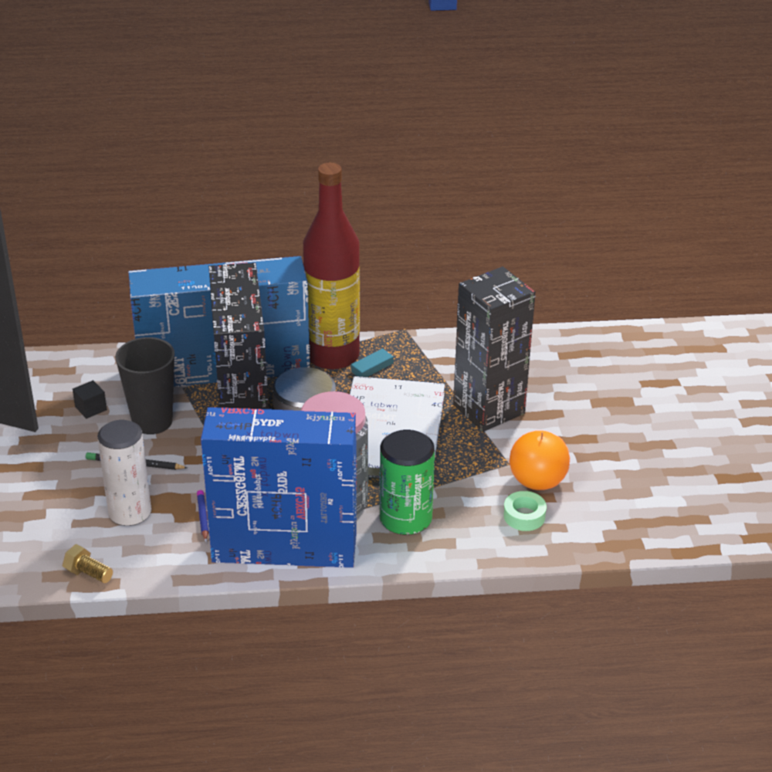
Is the bottle at x=332, y=278 less than 4 feet away from where the picture was taken? (yes/no)
No.

Tell me the distance from the viewpoint to the can at x=406, y=482. Roughly is fine.
6 feet.

How far would I have to move to get from the bottle at x=332, y=278 to the can at x=406, y=482 in a straight line? Roughly is fine.
1 foot.

How much more remote from the camera is the surface at x=192, y=189 than the surface at x=167, y=326? Roughly is fine.
6 feet.

